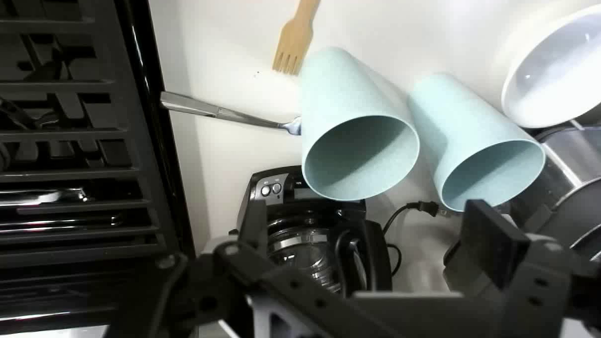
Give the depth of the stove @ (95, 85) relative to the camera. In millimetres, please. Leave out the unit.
307

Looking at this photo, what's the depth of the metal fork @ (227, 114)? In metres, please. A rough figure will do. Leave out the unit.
0.37

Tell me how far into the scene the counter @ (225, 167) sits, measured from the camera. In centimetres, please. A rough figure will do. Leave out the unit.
44

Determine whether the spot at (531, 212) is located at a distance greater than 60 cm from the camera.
Nope

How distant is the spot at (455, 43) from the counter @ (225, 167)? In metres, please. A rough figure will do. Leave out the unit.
0.28

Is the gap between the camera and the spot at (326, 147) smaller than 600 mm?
Yep

